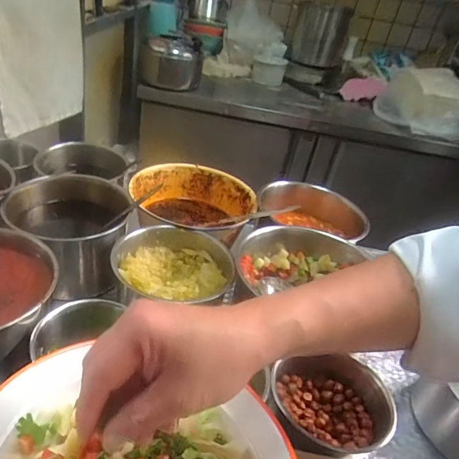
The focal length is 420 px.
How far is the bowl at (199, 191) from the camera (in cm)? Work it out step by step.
Edge pixels: (133, 174), (253, 212)
Physical span ≈ 20.6 cm
Span in pixels = √((253 - 133)² + (212 - 174)²) = 126 px
Distance from the camera = focal length · physical span / span in pixels = 420 · 20.6 / 126 = 68.7 cm
